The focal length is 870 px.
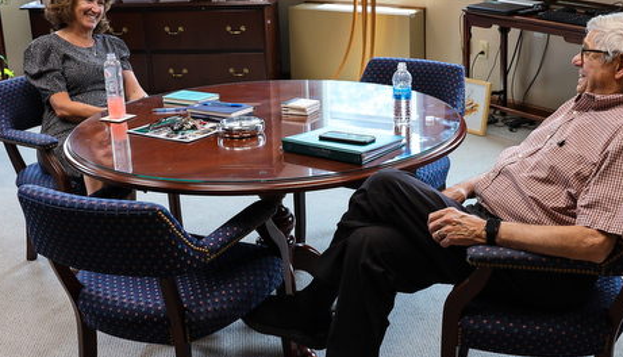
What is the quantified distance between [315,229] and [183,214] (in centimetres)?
65

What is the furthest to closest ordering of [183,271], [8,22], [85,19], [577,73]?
1. [8,22]
2. [577,73]
3. [85,19]
4. [183,271]

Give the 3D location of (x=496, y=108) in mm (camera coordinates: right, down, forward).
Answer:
(1138, -427, 5338)

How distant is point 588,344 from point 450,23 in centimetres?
379

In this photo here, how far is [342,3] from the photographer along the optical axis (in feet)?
19.6

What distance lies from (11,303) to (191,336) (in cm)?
128

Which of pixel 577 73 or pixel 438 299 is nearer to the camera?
pixel 438 299

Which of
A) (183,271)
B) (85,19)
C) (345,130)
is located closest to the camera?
(183,271)

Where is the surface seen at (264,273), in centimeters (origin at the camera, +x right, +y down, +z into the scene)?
(-13, 26, 235)

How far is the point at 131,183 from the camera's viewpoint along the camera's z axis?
2296 millimetres

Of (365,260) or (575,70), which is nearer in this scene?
(365,260)

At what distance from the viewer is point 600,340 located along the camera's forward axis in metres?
2.05

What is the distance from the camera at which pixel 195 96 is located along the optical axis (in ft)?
10.5

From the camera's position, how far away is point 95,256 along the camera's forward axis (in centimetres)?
201

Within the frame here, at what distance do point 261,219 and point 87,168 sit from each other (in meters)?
0.53

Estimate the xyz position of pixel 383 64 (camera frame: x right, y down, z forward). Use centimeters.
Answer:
(29, -47, 358)

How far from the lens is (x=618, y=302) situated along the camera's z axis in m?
2.04

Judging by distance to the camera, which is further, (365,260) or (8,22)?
(8,22)

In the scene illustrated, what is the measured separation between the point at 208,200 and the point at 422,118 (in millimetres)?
1576

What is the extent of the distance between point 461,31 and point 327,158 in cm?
334

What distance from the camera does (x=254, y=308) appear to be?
2399mm

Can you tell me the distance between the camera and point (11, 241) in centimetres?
375

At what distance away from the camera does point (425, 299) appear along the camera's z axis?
3.07 metres
